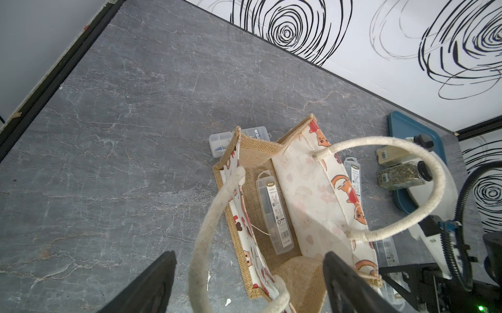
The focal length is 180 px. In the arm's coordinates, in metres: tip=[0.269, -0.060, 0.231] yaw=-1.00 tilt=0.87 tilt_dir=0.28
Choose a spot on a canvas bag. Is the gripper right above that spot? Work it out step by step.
Canvas bag: pixel (298, 189)
Going straight down, the gripper lands at: (206, 237)
Offset right in the picture ≈ 0.155 m
Offset up in the picture ≈ 0.074 m
Picture right, in the arm's axes = (cos(yaw), sin(yaw)) = (cos(-1.00), sin(-1.00)) = (0.540, -0.841)
Picture up, in the arm's axes = (-sin(yaw), cos(yaw)) = (0.841, 0.540)
Move = offset right × picture right + offset up × picture up = 0.155 × (0.540, -0.841) + 0.074 × (0.841, 0.540) = (0.146, -0.090) m
New position = tip + move = (0.269, -0.060) + (0.146, -0.090) = (0.415, -0.150) m
Distance to move = √(0.146² + (-0.090)²) = 0.172 m
Lined up (within 0.02 m)? 0.172 ≥ 0.02, so no
